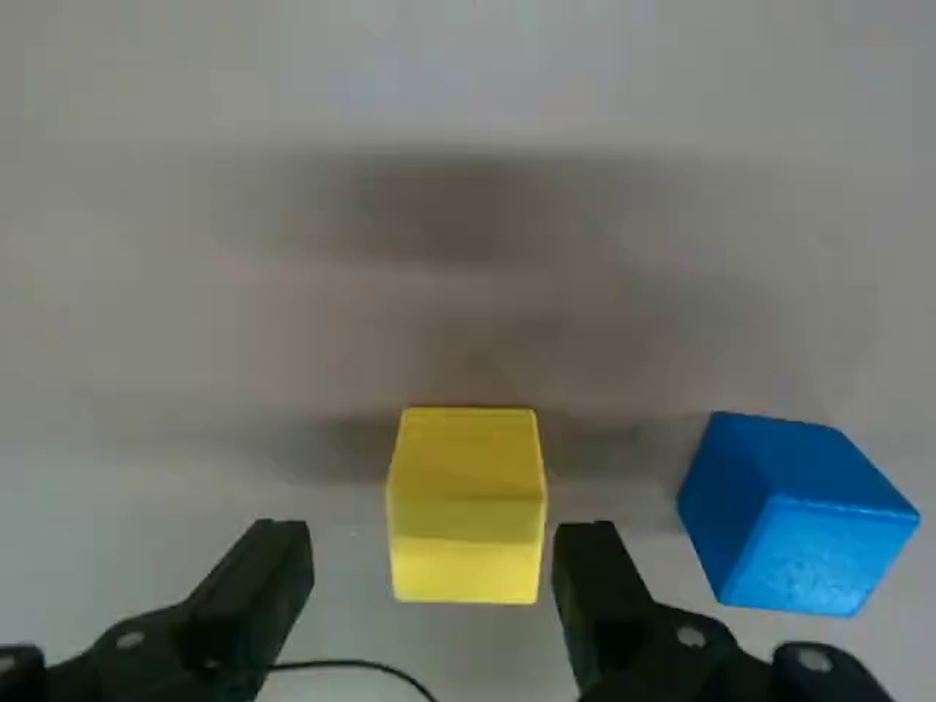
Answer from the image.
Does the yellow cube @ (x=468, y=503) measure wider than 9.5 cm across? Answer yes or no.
No.

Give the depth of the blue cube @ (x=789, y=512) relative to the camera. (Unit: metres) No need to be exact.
About 0.17 m.

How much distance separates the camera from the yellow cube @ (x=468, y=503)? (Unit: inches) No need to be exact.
About 7 in.

